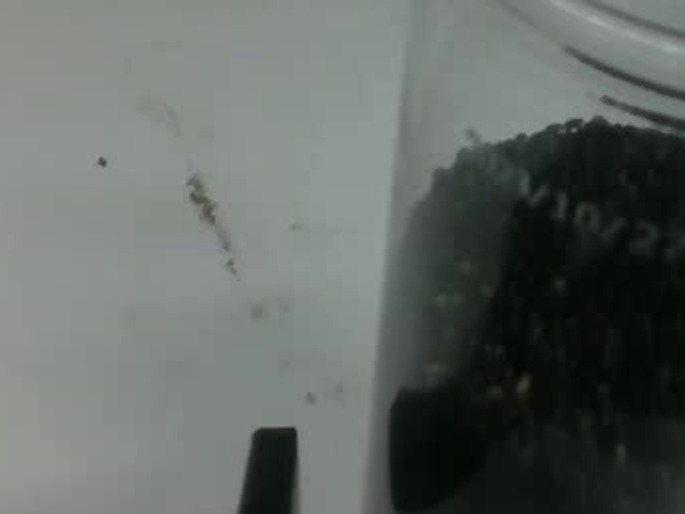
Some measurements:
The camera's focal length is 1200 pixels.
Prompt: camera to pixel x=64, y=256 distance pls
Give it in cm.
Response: ~31.2 cm.

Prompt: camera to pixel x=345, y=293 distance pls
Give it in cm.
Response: ~30.7 cm.

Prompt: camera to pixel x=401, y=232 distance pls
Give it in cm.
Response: ~32.2 cm.

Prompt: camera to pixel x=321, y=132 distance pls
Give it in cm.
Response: ~35.2 cm.

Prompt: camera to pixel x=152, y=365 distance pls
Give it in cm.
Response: ~28.8 cm.

